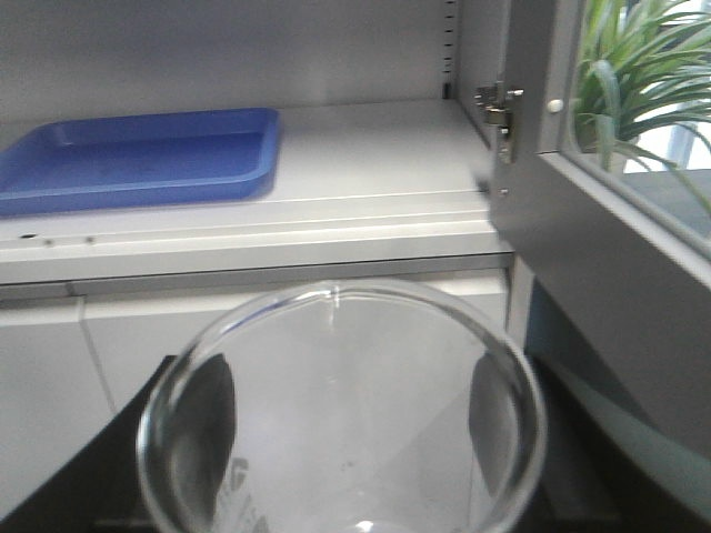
Input: What's the length of the vector from the glazed door located at (601,222) to the surface at (550,440), in cm?
Output: 28.2 centimeters.
Input: What's the length of the vector from the surface at (406,60) to the surface at (217,168), in cm?
Output: 37.8 centimeters.
Input: What's the length of the vector from the surface at (327,51) to the surface at (553,248), in cm?
Output: 58.6 centimeters.
Input: What's the length of the vector from the surface at (210,431) to the surface at (239,117), in cm?
Output: 72.7 centimeters.
Input: From this vantage point, how far off is the glazed door located at (601,222), in cm?
Output: 33.7 centimeters.
Input: What's the distance from my viewpoint to the surface at (217,168), in cm?
Output: 67.1 centimeters.
Input: Estimate how far from the lens the surface at (553,248) is. (Unit: cm)
Output: 40.1 centimeters.
Input: depth from camera for the surface at (327,51)
(Unit: cm)
Output: 86.4 centimeters.
